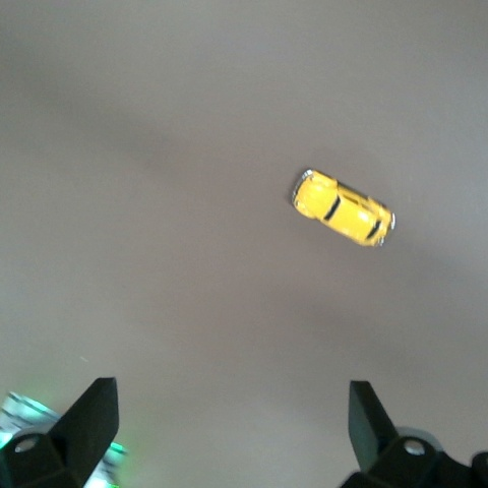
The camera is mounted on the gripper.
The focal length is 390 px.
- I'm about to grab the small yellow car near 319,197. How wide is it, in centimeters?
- Approximately 4.7 centimeters.
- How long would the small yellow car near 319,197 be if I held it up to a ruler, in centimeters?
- Approximately 11.1 centimeters.
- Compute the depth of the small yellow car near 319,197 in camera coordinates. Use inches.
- Approximately 16.0 inches.
